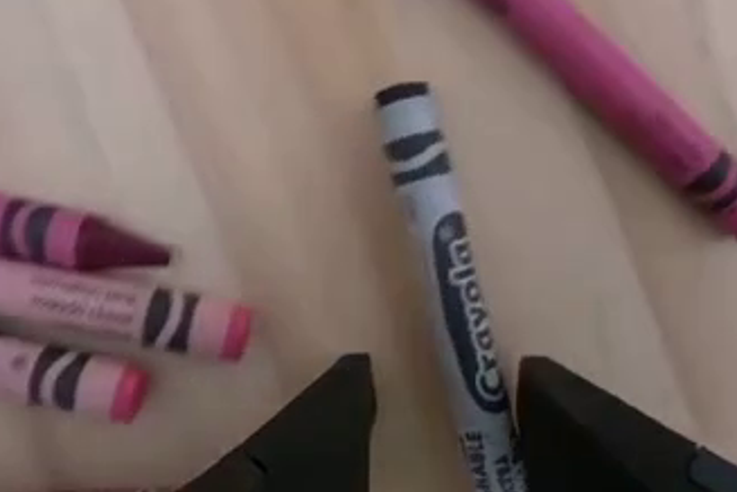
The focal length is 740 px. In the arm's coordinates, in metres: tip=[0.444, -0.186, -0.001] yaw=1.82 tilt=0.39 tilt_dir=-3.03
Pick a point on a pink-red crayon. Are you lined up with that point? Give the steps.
Pink-red crayon: pixel (614, 84)
Spot straight below the gripper: (455, 381)
Offset right in the image: about 0.021 m
Offset up in the image: about 0.042 m
Image right, in the arm's axes = (cos(yaw), sin(yaw)) = (cos(1.82), sin(1.82)) = (-0.247, 0.969)
Image up, in the arm's axes = (-sin(yaw), cos(yaw)) = (-0.969, -0.247)
Move = offset right * image right + offset up * image up = 0.021 * (-0.247, 0.969) + 0.042 * (-0.969, -0.247) = (-0.046, 0.010) m
Target = tip + move = (0.444, -0.186) + (-0.046, 0.010) = (0.398, -0.176) m
Distance to move = sqrt((-0.046)^2 + 0.010^2) = 0.047 m
Lined up (within 0.02 m)? 0.047 >= 0.02, so no
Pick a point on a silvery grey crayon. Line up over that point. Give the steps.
Silvery grey crayon: pixel (418, 154)
Spot straight below the gripper: (455, 381)
Offset right in the image: about -0.006 m
Offset up in the image: about 0.032 m
Image right, in the arm's axes = (cos(yaw), sin(yaw)) = (cos(1.82), sin(1.82)) = (-0.247, 0.969)
Image up, in the arm's axes = (-sin(yaw), cos(yaw)) = (-0.969, -0.247)
Move = offset right * image right + offset up * image up = -0.006 * (-0.247, 0.969) + 0.032 * (-0.969, -0.247) = (-0.030, -0.014) m
Target = tip + move = (0.444, -0.186) + (-0.030, -0.014) = (0.414, -0.200) m
Distance to move = sqrt((-0.030)^2 + (-0.014)^2) = 0.033 m
Lined up before the move (within 0.02 m)? 0.033 >= 0.02, so no
